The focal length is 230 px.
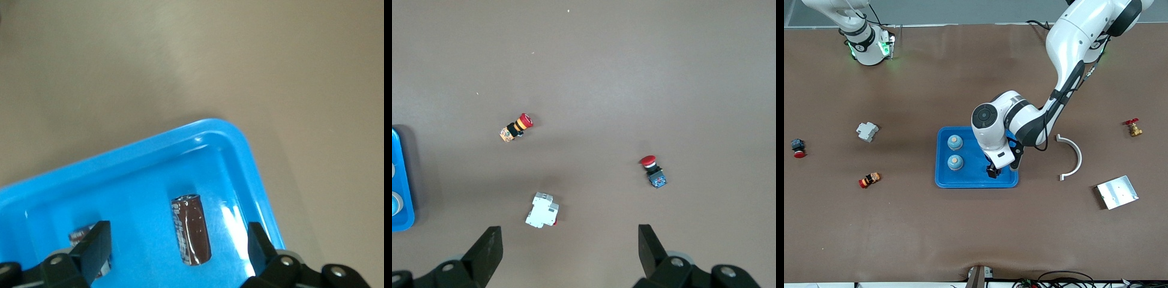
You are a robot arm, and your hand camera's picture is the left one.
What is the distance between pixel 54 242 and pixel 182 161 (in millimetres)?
158

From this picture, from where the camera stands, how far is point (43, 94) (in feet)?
0.816

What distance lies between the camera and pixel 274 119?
251 mm

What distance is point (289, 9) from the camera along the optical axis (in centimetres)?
25.7

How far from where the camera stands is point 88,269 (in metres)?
0.119

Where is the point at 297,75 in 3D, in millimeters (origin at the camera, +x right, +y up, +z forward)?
(114, 78, 254)

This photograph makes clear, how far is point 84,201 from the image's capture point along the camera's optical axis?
0.242m

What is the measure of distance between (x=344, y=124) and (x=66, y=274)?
27.9 cm

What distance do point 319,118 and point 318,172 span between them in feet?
0.192

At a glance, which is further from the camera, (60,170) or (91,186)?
(91,186)

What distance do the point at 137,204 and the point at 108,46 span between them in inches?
6.81

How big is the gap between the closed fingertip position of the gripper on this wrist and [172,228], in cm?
8.2

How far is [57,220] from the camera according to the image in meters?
0.240

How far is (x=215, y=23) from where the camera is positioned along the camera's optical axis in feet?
0.837

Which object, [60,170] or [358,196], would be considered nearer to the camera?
[60,170]

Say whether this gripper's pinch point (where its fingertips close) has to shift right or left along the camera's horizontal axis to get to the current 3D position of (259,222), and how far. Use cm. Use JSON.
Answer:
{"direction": "right", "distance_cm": 7.3}

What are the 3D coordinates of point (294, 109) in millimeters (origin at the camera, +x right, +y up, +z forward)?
(110, 40, 252)

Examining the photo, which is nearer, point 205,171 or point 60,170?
point 60,170

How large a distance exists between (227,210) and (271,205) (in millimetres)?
48

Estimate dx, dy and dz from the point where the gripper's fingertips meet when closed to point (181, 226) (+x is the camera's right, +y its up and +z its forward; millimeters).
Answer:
(-1, -13, 53)

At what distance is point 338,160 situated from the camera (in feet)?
0.820

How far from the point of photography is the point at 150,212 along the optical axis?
243mm

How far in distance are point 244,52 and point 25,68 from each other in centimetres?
23.9

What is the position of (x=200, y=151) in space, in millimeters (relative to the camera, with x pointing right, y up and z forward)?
(7, -6, 246)

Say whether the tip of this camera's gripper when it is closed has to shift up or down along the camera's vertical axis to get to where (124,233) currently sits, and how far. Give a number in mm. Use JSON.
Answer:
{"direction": "down", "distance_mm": 29}
